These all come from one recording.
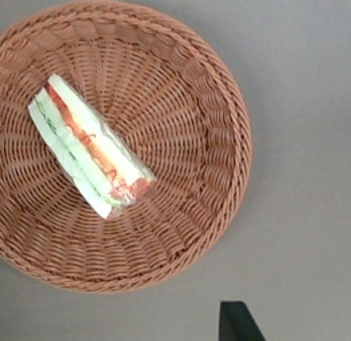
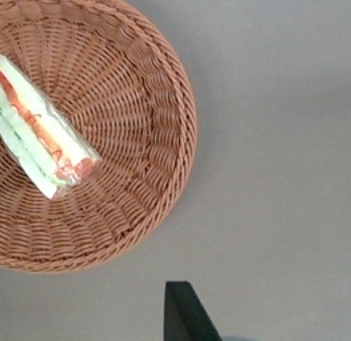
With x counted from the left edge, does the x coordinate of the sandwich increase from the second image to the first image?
yes
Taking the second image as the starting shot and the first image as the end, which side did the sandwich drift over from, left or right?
left
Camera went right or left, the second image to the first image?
left
